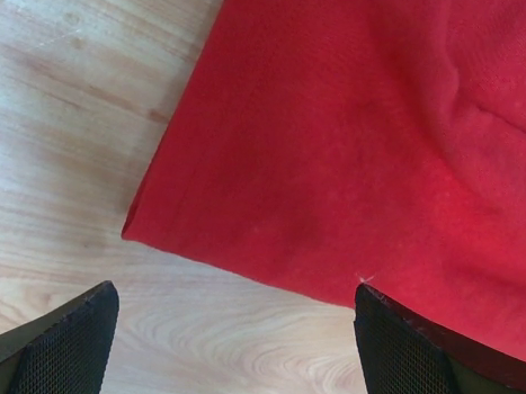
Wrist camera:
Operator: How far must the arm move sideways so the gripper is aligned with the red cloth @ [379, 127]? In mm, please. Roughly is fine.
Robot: Right: 54 mm.
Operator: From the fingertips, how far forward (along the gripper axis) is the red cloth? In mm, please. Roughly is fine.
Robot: 57 mm.
